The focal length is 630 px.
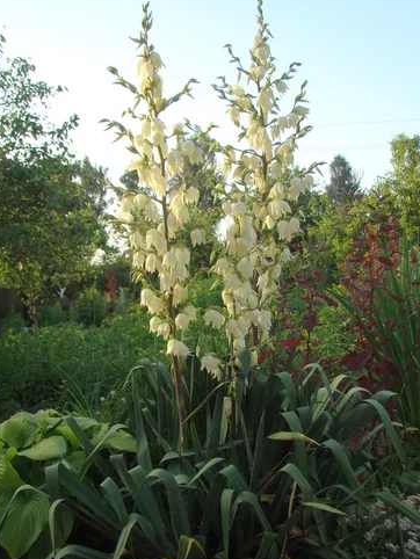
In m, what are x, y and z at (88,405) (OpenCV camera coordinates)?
(-0.81, 0.84, 4.20)

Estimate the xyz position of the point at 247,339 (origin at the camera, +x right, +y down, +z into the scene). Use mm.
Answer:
(197, 312, 3295)

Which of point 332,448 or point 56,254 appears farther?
point 56,254

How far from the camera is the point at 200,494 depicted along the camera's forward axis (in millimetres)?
2471

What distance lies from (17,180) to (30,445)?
3727 mm

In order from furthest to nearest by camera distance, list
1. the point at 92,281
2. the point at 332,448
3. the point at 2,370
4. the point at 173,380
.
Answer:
1. the point at 92,281
2. the point at 2,370
3. the point at 173,380
4. the point at 332,448

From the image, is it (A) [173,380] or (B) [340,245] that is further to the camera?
(B) [340,245]

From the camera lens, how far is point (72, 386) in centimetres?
522

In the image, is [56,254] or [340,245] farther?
[340,245]

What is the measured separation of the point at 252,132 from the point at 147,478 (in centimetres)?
164

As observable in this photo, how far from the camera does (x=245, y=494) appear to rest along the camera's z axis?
2213mm

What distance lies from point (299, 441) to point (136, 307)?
6679mm

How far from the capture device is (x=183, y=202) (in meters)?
2.59

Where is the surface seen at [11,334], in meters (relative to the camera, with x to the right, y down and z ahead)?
(-2.15, 0.60, 6.85)

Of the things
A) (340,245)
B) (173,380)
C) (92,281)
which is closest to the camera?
(173,380)

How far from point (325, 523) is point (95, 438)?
1.13 metres

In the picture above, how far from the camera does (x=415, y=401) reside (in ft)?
13.0

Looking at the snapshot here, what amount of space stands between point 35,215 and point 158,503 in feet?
14.5

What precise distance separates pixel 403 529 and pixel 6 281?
5.76m

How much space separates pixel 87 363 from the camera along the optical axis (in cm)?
557

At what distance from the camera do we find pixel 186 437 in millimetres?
2877

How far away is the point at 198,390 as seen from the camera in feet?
10.1

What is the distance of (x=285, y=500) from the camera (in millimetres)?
2490
